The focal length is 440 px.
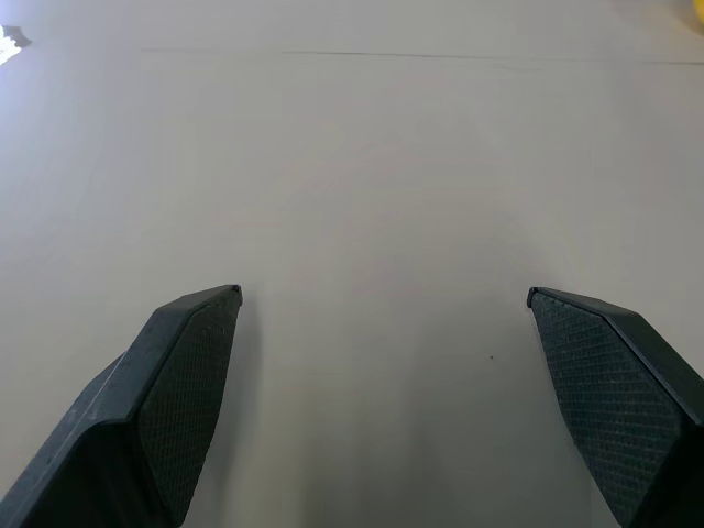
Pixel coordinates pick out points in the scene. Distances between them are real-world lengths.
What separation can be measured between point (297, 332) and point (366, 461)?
0.109 ft

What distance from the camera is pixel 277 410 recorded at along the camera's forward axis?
94 mm

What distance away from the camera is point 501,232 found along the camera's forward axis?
12.4 centimetres

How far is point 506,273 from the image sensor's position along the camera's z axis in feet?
0.380

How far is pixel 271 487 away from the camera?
3.33 inches

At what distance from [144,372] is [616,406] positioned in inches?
2.81

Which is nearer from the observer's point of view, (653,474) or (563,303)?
(653,474)

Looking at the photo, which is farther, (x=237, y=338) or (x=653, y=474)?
(x=237, y=338)

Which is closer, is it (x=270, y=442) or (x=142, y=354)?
(x=142, y=354)

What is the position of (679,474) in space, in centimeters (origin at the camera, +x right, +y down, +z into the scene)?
(4.5, 2.9, 5.9)

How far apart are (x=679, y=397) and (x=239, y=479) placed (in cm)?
7.6

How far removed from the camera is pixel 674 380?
0.060 m

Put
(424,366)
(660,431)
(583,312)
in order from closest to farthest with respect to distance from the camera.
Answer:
(660,431) < (583,312) < (424,366)

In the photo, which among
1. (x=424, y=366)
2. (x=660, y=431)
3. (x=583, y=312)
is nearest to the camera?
(x=660, y=431)

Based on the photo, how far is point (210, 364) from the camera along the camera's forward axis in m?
0.079

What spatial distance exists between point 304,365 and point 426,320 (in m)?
0.032

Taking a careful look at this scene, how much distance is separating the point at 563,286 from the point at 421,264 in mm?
37

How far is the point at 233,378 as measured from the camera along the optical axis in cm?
9.8

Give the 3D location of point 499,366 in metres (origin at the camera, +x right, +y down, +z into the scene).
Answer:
(0.034, 0.023, 0.098)

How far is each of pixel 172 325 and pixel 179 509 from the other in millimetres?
28

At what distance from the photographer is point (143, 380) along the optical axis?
6.1cm

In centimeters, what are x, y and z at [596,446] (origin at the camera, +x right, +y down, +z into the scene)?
(4.1, 3.0, 7.2)

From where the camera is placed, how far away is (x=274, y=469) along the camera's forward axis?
87 mm
